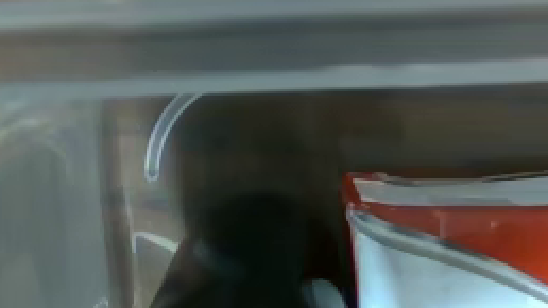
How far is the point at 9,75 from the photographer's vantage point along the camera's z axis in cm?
13.5

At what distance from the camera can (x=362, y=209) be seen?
4.30 inches

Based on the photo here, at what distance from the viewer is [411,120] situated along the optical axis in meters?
0.140

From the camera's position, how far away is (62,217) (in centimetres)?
14.2

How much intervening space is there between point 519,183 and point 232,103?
56mm

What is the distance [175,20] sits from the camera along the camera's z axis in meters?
0.136

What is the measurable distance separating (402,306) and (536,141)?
0.171ft

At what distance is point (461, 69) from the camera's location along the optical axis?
0.137 m

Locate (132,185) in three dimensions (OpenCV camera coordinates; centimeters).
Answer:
(-2.9, 0.7, 14.2)

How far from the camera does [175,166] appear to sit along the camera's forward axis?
0.142m

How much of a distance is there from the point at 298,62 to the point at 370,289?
50 mm

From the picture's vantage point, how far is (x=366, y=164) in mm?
141

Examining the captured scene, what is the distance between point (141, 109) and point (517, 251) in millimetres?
76

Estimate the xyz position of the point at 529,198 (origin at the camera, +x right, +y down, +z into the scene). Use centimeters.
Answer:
(4.0, 0.7, 11.1)

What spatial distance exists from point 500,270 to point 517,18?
0.174ft

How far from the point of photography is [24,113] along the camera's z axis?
0.136m

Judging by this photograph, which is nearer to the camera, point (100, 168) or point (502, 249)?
point (502, 249)

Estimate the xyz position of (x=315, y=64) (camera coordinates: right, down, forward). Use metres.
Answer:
(0.008, -0.017, 0.137)

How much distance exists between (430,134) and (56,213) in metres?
0.078
